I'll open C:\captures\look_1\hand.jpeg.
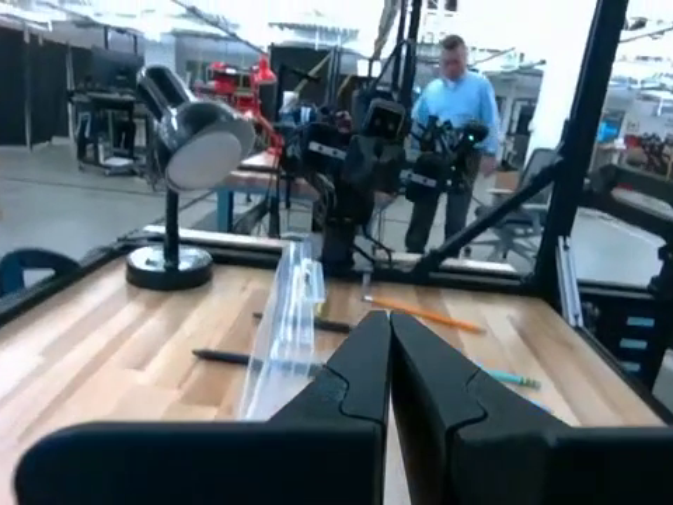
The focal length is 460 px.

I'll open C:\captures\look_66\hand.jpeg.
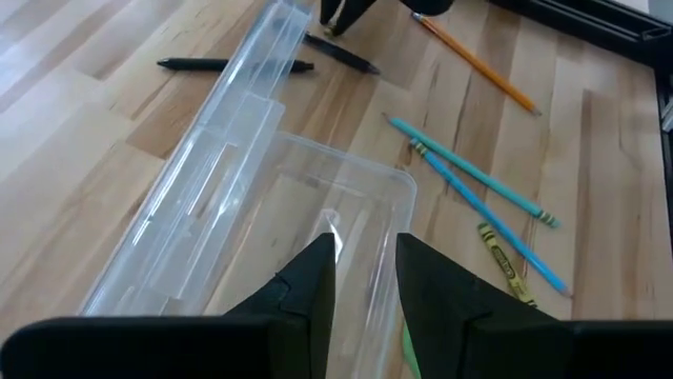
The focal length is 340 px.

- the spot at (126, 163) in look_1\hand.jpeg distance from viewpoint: 197.6 in
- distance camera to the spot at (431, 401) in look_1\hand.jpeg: 2.6 in
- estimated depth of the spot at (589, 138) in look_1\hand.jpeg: 27.2 in
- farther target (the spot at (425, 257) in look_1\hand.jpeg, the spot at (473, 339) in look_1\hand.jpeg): The spot at (425, 257) in look_1\hand.jpeg
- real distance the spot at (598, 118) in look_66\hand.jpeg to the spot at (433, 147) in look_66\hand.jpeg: 8.5 in
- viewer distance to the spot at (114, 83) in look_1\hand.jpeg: 182.6 in
